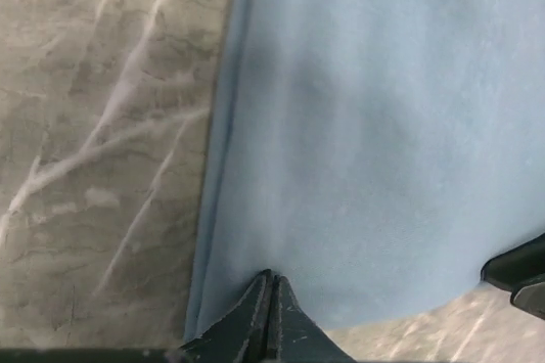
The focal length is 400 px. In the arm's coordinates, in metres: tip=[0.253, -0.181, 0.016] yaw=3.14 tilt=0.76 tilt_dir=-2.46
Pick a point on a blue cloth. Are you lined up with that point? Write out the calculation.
Blue cloth: at (406, 131)
Where the gripper would land if it went straight down: (268, 278)
Offset right in the picture: about 0.060 m
Offset up in the picture: about 0.051 m
Picture right, in the arm's axes = (cos(yaw), sin(yaw)) = (cos(3.14), sin(3.14)) = (-1.000, 0.002)
Picture up, in the arm's axes = (-sin(yaw), cos(yaw)) = (-0.002, -1.000)
Move = offset right * picture right + offset up * picture up = 0.060 * (-1.000, 0.002) + 0.051 * (-0.002, -1.000) = (-0.060, -0.051) m
New position = tip + move = (0.253, -0.181) + (-0.060, -0.051) = (0.193, -0.232) m
Length of the move = sqrt((-0.060)^2 + (-0.051)^2) = 0.079 m
Lined up (within 0.02 m)? 0.079 >= 0.02, so no
